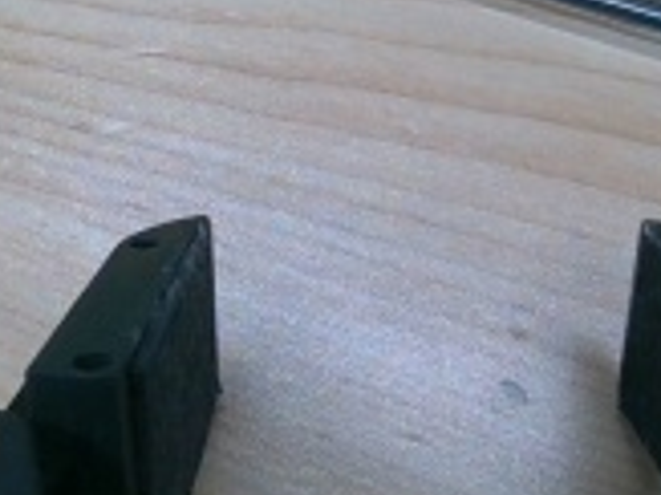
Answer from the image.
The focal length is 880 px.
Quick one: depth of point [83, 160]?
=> The depth is 4.9 in.
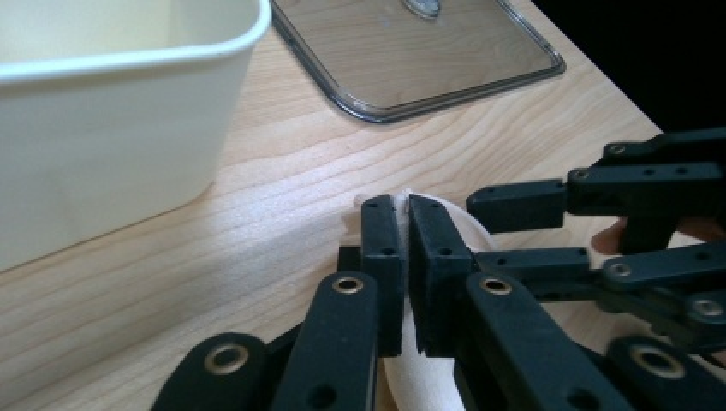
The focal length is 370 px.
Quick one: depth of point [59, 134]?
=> The depth is 3.0 in.
